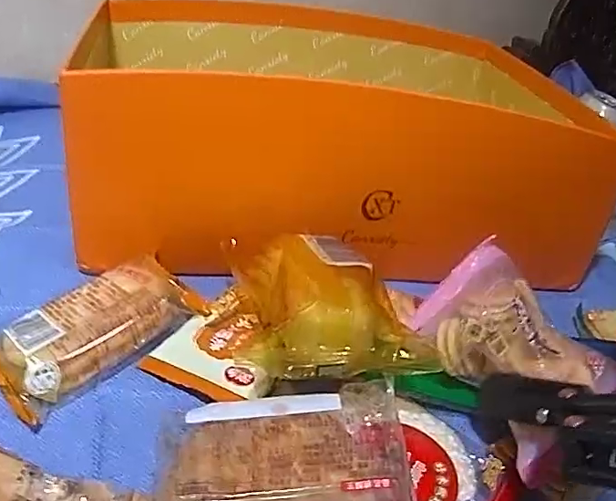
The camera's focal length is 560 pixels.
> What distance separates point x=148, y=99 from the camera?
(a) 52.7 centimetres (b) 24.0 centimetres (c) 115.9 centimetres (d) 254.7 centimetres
b
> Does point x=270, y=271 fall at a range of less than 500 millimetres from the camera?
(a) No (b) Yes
b
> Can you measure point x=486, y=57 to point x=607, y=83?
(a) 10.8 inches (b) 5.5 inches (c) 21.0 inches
a
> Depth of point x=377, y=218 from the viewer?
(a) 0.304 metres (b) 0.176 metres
a
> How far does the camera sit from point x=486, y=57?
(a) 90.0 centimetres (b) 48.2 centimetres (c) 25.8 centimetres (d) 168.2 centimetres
b
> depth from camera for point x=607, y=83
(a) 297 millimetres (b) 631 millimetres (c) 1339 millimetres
b
